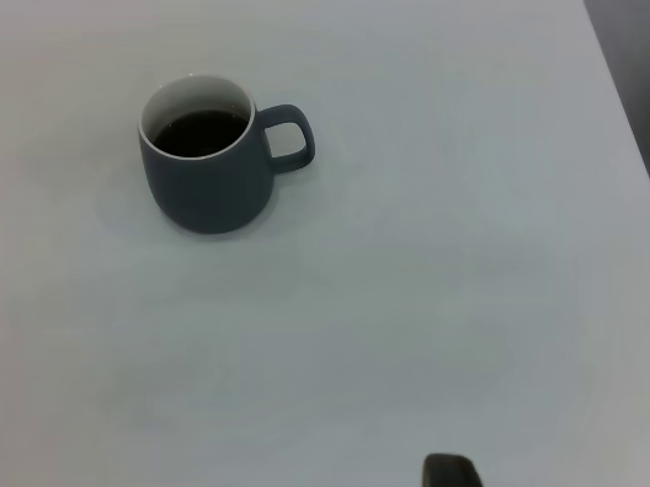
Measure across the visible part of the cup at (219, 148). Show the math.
Actual size ≈ 10.9 cm
Edges: (159, 88), (269, 198)
Size in the image = sqrt((269 - 159)^2 + (198 - 88)^2) = 156 px
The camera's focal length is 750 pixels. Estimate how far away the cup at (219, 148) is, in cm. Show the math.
Depth = focal length * actual size / size in the image = 750 * 10.9 / 156 = 52.4 cm
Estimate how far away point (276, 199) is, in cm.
56.5
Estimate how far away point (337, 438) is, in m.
0.48
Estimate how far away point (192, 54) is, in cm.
63.5
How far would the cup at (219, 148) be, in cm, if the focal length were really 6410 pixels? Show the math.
Depth = focal length * actual size / size in the image = 6410 * 10.9 / 156 = 447.9 cm
